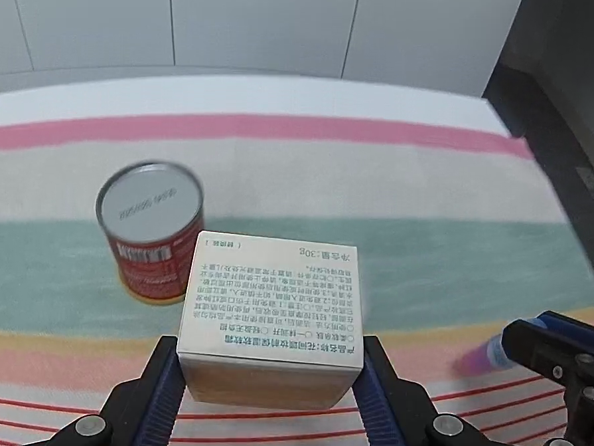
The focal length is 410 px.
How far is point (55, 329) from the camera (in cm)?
21.3
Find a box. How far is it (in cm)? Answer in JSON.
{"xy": [269, 327], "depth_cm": 11.0}
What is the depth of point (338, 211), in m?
0.281
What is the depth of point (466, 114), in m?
0.374
